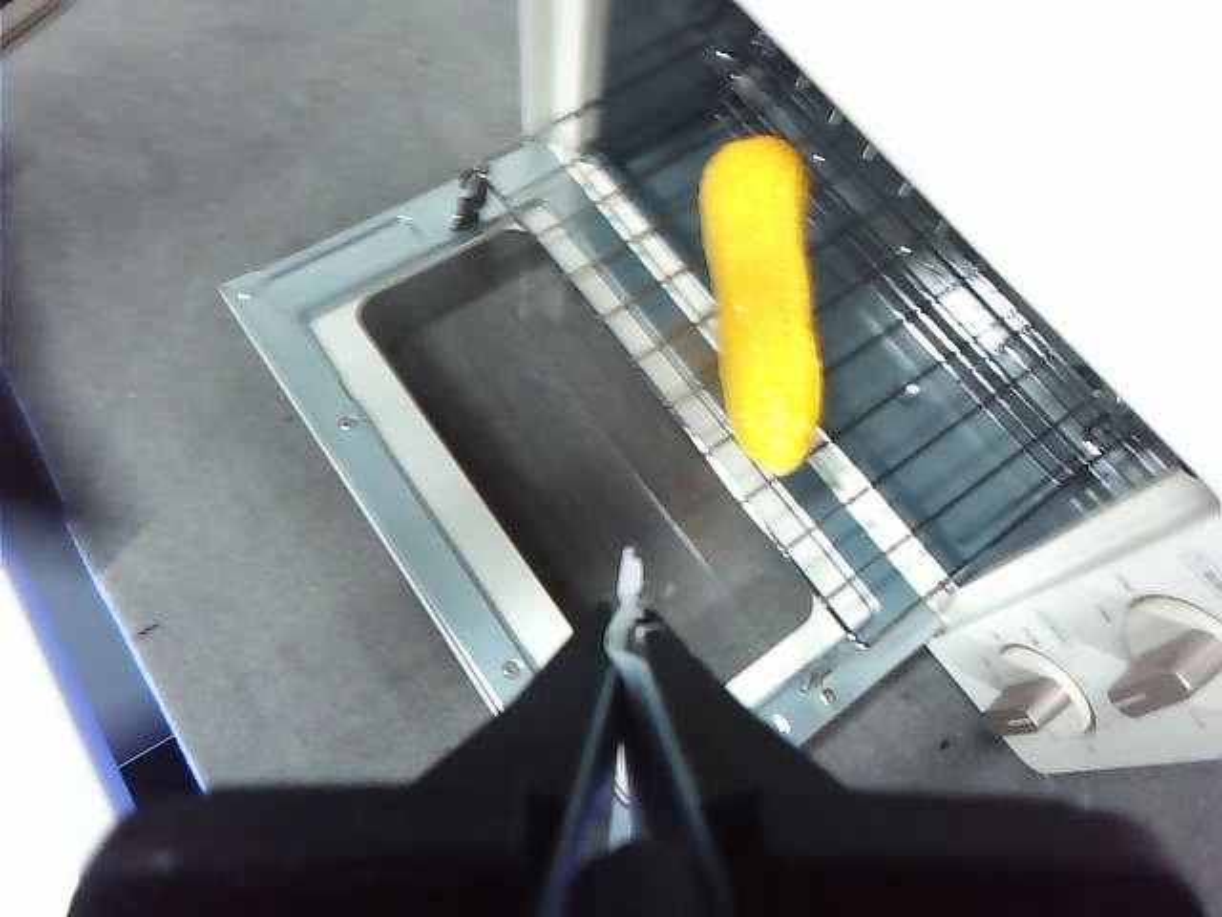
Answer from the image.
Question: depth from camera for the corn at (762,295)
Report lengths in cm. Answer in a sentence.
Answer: Along the camera's viewing axis, the corn at (762,295) is 30.6 cm out.

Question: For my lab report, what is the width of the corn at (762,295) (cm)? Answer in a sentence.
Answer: The breadth of the corn at (762,295) is about 3.5 cm.

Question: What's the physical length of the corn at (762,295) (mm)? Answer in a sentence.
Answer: Physically, the corn at (762,295) is about 128 mm in length.

